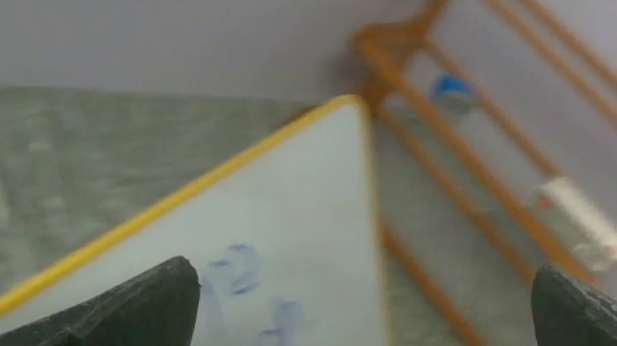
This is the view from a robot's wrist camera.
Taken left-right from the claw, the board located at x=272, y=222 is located 7.3 centimetres to the left.
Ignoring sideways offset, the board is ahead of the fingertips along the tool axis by 15.7 centimetres.
